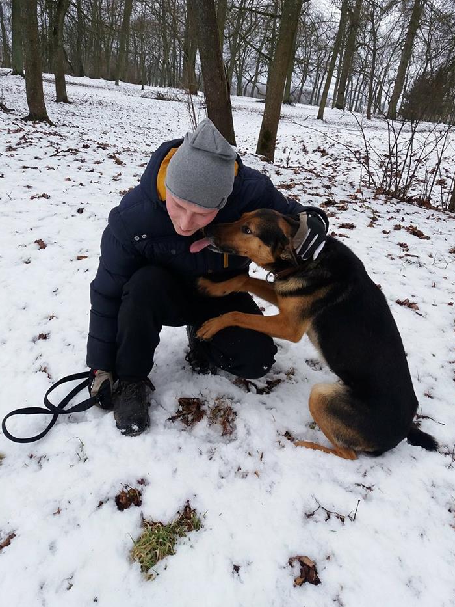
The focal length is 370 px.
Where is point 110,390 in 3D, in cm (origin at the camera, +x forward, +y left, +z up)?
(260, 82, -61)

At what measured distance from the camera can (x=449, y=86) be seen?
23.8 feet

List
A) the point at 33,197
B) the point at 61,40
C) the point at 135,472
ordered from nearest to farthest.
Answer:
the point at 135,472
the point at 33,197
the point at 61,40

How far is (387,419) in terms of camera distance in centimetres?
224

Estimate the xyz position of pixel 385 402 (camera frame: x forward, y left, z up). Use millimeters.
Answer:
(2269, -971, -606)

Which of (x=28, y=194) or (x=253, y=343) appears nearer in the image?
(x=253, y=343)

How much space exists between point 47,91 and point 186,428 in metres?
25.7

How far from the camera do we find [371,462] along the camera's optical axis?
239 centimetres

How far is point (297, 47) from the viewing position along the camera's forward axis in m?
24.8

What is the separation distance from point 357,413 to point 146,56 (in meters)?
58.2

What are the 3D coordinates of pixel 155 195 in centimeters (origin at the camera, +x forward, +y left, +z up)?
(231, 45, 67)

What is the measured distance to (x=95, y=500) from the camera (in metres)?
2.06

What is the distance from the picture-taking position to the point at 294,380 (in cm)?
306

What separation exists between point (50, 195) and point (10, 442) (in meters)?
4.79

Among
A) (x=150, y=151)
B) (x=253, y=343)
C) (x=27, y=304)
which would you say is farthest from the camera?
(x=150, y=151)

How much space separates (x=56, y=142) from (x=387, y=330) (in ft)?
32.9

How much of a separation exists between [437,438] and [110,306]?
96.7 inches

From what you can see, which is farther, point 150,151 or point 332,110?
point 332,110

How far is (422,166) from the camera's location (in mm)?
11410

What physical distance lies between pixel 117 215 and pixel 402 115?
8.44m

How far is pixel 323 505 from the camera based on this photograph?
212 centimetres

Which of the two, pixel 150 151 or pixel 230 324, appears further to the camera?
pixel 150 151

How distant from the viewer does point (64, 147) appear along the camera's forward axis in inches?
365
